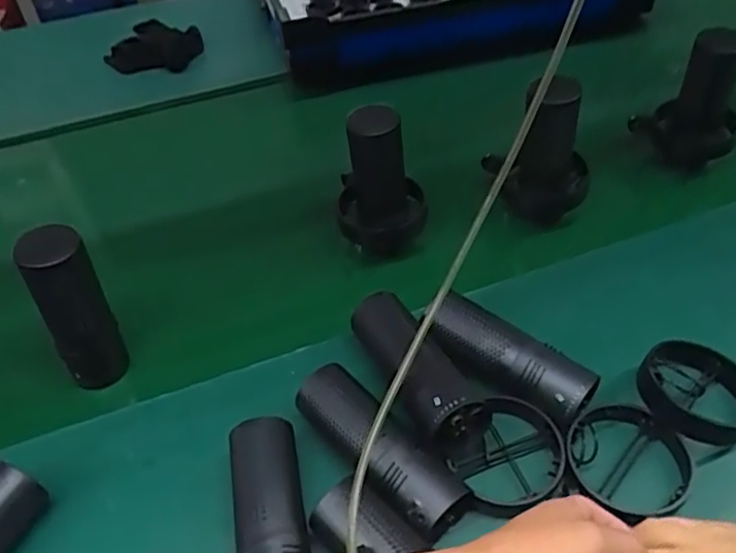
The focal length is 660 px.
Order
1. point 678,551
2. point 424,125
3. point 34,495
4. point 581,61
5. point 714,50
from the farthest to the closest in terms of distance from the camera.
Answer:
point 581,61
point 424,125
point 714,50
point 34,495
point 678,551

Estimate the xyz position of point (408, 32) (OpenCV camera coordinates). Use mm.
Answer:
(65, -392, 1064)

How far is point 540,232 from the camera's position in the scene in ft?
2.573

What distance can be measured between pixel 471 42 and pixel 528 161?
0.501 metres

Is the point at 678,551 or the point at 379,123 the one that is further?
the point at 379,123

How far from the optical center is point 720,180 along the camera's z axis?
90.5cm

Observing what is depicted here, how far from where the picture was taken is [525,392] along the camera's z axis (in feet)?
1.896

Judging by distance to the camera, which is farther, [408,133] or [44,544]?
[408,133]

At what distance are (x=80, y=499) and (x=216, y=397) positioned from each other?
14.1 cm

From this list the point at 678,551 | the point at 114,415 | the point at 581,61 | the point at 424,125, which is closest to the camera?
the point at 678,551

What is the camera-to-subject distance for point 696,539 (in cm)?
40.1

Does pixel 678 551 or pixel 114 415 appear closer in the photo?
pixel 678 551

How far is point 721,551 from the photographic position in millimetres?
392

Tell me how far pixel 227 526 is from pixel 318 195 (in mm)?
405

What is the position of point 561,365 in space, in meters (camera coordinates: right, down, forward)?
(0.169, 0.078, 0.578)

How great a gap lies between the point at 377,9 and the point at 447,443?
0.838 m

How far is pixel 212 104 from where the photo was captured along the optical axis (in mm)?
1037

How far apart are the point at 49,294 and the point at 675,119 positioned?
73.7cm

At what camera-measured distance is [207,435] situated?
23.04 inches

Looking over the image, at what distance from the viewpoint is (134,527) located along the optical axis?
1.870ft

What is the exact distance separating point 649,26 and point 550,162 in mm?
564

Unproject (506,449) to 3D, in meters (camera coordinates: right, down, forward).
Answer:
(0.119, 0.149, 0.569)

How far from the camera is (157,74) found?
1059 millimetres
